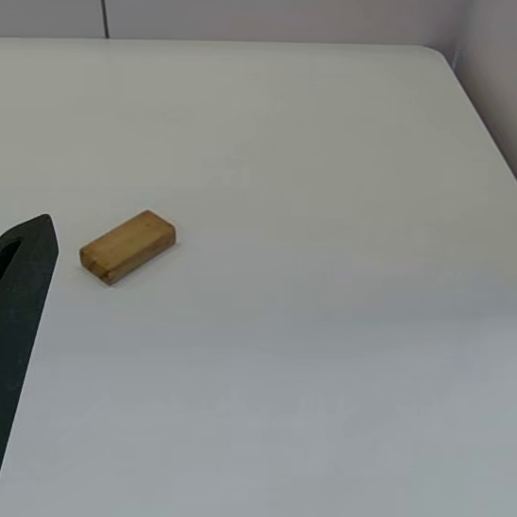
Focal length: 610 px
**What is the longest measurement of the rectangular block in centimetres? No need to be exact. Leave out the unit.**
6

